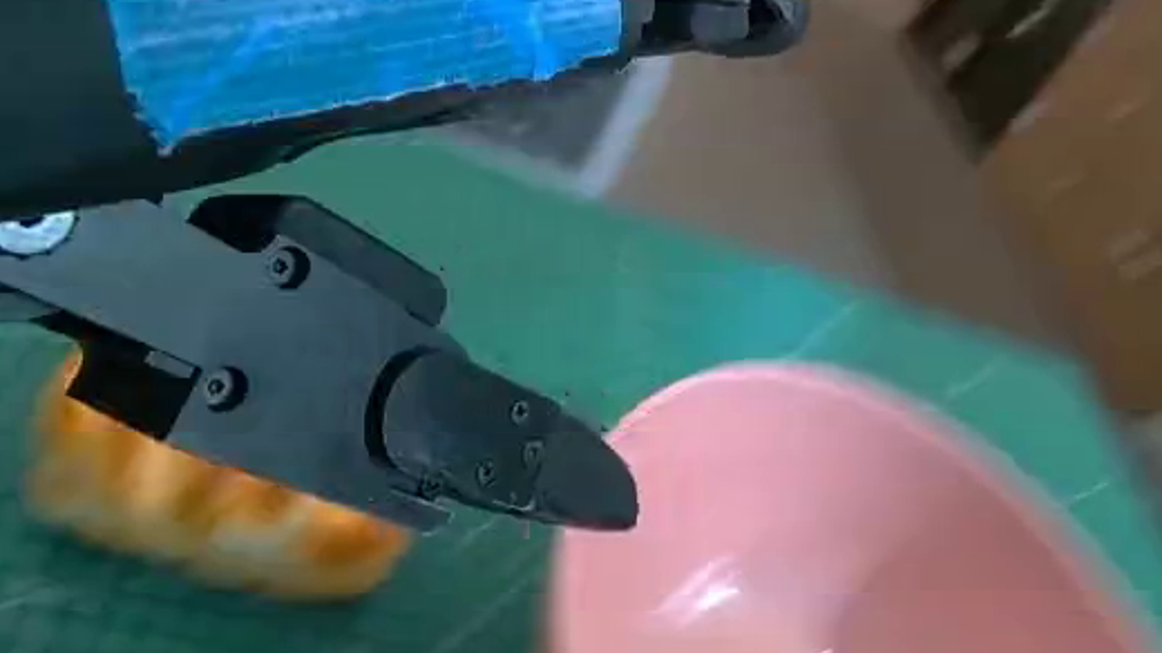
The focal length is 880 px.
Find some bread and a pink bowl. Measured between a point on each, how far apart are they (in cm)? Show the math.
Bread: pixel (202, 510), depth ~ 23.9 cm
Pink bowl: pixel (863, 575), depth ~ 32.0 cm
Offset across the image ~ 20.9 cm
Depth offset = 32.0 - 23.9 = 8.1 cm
Total distance = sqrt(offset across the image**2 + depth offset**2) = sqrt(20.9**2 + 8.1**2) = 22.4 cm
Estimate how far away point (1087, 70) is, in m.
2.368
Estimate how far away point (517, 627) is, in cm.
28.8
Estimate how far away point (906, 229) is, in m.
2.226
